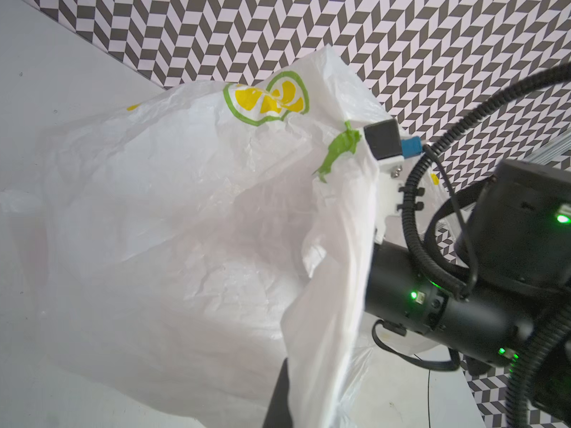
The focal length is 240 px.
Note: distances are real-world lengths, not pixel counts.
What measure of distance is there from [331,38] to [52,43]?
1.433 ft

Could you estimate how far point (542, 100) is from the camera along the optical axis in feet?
1.902

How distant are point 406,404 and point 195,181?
47.0 centimetres

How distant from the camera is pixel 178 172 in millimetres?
190

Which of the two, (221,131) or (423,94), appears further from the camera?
(423,94)

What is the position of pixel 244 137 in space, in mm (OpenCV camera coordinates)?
(-34, -58, 193)

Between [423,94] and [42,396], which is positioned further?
[423,94]

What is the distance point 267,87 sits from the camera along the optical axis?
0.197 m

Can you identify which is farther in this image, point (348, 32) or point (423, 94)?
point (423, 94)

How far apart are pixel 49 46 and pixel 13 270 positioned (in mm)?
313

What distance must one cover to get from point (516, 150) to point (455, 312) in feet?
2.479

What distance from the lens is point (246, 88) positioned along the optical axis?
192mm

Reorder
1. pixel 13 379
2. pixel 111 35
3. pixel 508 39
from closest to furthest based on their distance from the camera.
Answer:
pixel 13 379
pixel 111 35
pixel 508 39

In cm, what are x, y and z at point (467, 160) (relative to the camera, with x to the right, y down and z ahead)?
(49.5, -13.8, 69.1)

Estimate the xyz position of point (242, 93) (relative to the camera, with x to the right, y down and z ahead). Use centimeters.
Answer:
(-3.5, -9.1, 19.0)

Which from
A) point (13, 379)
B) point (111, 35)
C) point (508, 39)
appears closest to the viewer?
point (13, 379)

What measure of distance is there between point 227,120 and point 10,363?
0.740 ft

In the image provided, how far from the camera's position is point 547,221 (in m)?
0.139

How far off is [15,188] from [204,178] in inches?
7.06

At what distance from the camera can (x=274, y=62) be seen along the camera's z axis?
45.0 centimetres

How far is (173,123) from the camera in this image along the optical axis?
0.582 ft

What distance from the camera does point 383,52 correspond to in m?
0.469

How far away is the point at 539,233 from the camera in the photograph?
0.464 ft
